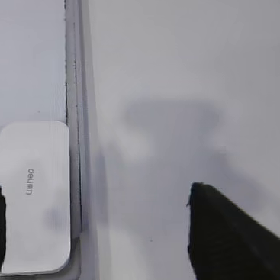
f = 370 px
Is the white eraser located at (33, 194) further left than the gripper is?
yes
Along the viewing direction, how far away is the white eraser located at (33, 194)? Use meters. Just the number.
0.285
